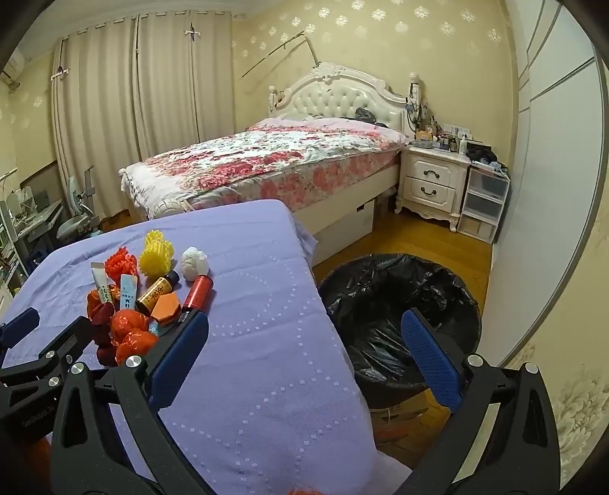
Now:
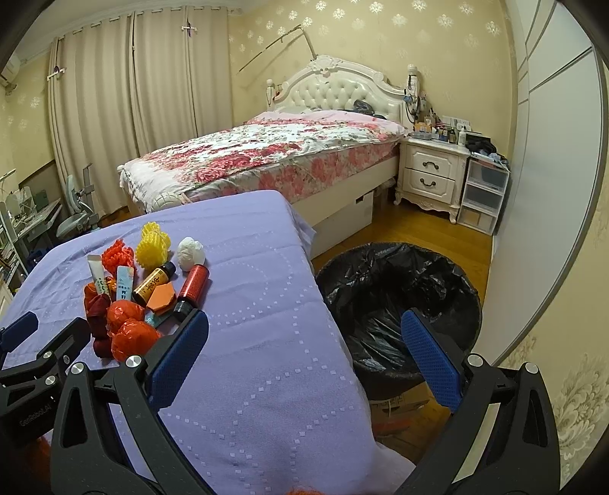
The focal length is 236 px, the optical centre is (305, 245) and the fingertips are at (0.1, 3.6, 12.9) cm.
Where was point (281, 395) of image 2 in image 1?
[286, 406]
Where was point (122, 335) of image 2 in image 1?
[127, 345]
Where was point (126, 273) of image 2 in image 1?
[130, 281]
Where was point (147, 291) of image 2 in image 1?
[151, 301]
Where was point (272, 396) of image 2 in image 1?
[277, 406]
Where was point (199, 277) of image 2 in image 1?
[203, 287]
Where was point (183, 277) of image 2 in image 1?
[187, 287]
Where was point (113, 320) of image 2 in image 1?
[117, 329]
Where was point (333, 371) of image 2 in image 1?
[336, 383]
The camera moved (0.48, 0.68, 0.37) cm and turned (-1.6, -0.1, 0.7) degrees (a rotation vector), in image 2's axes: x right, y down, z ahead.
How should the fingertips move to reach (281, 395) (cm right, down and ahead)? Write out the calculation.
Match in image 1: (286, 406)
Lens distortion: too large to triangulate
Depth by eye ≈ 15.0 cm
Right of the camera ≈ -1.8 cm
Down from the camera ≈ 11.3 cm
Offset = (right, down, depth) − fingertips = (-1.8, 11.3, 15.0) − (0.1, 3.6, 12.9) = (-1.9, 7.7, 2.1) cm
Between the fingers? no
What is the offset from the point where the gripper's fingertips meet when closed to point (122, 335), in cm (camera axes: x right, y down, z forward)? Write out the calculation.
Match in image 1: (127, 345)
Lens distortion: too large to triangulate
Depth by eye ≈ 14.6 cm
Right of the camera ≈ -15.8 cm
Down from the camera ≈ 7.7 cm
Offset = (right, down, depth) − fingertips = (-15.8, 7.7, 14.6) − (0.1, 3.6, 12.9) = (-15.9, 4.1, 1.7) cm
Between the fingers? no
